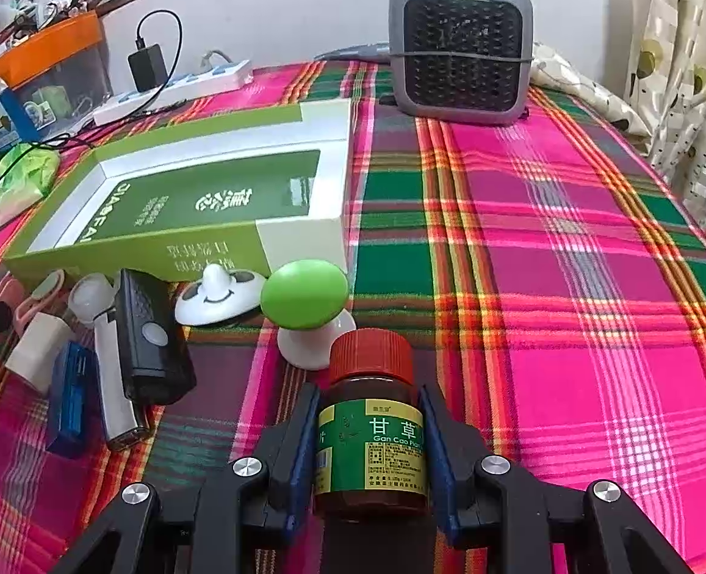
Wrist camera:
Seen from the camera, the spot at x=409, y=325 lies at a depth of 0.158m.
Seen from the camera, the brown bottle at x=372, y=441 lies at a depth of 0.088m.
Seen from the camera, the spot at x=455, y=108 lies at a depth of 0.278m.
